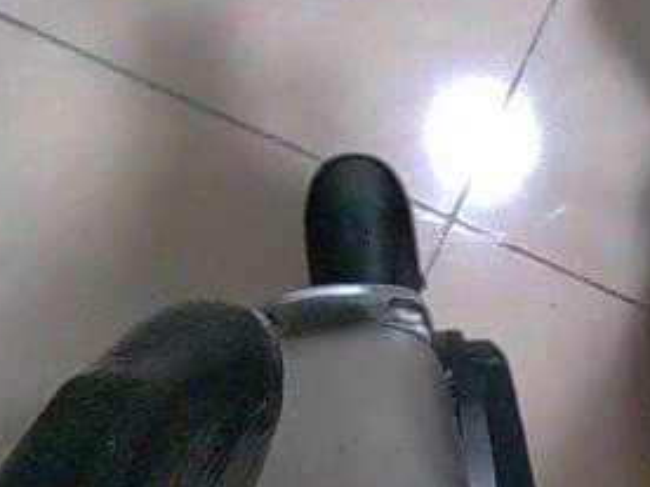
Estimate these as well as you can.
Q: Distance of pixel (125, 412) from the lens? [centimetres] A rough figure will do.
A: 8 cm
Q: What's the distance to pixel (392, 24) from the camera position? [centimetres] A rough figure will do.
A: 60 cm
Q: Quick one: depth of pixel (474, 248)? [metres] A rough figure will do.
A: 0.61 m
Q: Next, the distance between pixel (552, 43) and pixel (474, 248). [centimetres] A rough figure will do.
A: 14 cm
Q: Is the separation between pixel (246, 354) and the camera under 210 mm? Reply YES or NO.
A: YES
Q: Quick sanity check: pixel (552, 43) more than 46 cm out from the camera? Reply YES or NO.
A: YES
